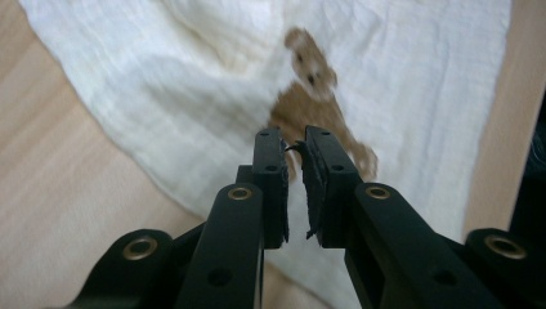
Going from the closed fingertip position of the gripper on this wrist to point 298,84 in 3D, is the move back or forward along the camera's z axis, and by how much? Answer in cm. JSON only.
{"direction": "forward", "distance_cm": 3.4}

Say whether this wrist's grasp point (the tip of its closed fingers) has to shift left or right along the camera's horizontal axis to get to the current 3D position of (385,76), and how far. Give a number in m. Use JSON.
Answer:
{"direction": "right", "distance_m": 0.055}

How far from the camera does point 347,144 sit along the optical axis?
5.51 inches

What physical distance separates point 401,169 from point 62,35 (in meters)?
0.187

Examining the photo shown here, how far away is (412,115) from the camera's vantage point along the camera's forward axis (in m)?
0.153

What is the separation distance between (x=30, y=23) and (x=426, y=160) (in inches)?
8.54

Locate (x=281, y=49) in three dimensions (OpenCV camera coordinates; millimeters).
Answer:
(5, -59, 157)

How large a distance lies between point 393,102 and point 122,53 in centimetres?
14.7

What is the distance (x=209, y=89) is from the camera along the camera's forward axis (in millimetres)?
143

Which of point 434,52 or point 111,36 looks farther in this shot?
point 434,52

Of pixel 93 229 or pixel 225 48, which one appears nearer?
pixel 93 229

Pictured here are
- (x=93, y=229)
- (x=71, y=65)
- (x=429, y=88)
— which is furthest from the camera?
(x=429, y=88)

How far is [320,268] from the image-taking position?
0.393ft

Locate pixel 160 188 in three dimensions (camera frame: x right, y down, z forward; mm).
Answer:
(-50, 15, 123)

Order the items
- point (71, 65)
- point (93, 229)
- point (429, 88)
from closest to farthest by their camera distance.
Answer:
point (93, 229) < point (71, 65) < point (429, 88)

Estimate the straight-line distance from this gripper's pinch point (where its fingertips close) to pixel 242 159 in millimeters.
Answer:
31

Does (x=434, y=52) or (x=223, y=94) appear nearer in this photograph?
(x=223, y=94)

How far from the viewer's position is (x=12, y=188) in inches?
4.55

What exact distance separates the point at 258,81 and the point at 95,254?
10.7 centimetres

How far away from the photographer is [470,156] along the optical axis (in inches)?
5.85

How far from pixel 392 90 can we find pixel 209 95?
101 millimetres

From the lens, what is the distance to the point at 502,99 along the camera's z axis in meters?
0.165

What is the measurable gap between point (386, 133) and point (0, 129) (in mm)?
182

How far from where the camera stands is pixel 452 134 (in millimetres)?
152

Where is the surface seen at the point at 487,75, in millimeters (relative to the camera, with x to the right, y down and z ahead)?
(132, -49, 170)

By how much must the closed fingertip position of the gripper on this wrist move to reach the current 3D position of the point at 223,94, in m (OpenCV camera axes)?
(-0.035, -0.038, 0.029)

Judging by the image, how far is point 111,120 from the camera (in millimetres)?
131
